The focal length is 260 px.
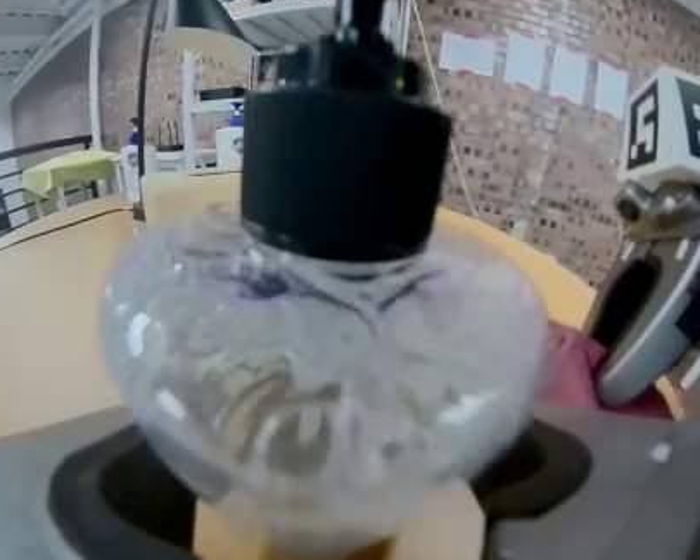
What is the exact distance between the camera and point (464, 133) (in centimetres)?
121.1

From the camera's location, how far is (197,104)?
0.928m

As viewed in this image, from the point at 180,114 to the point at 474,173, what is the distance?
2.119 meters

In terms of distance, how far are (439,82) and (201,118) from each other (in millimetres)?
1635

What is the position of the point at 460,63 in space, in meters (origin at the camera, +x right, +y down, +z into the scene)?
(0.591, -1.090, 1.039)

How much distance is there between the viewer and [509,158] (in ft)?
3.952

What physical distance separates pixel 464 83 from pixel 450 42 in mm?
232

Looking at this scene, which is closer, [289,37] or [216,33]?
[216,33]

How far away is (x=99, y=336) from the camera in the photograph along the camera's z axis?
139 mm

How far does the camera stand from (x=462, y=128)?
1.202 meters

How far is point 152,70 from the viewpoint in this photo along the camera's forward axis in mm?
1403

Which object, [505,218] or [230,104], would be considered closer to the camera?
[230,104]

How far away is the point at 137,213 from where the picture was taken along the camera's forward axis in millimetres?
336

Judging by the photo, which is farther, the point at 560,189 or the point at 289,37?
the point at 560,189

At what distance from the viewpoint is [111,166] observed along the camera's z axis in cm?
137.3

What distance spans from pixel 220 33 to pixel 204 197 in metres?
0.238

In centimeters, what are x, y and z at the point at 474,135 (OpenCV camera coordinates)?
(66.9, -74.8, 120.2)
